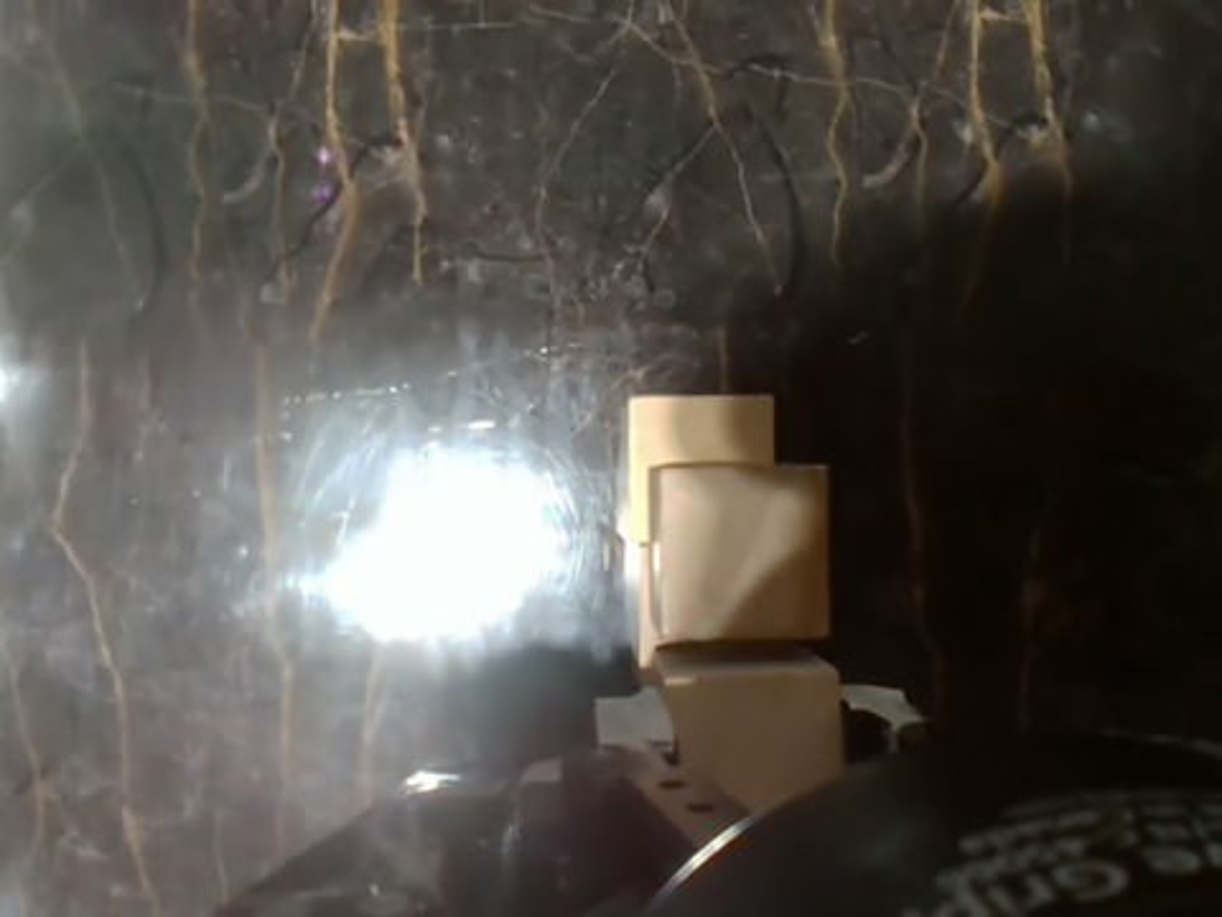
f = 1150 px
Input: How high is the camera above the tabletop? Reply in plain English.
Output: The camera is at 10.3 inches.
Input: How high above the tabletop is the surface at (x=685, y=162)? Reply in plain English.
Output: Its height is 0.0 inches.
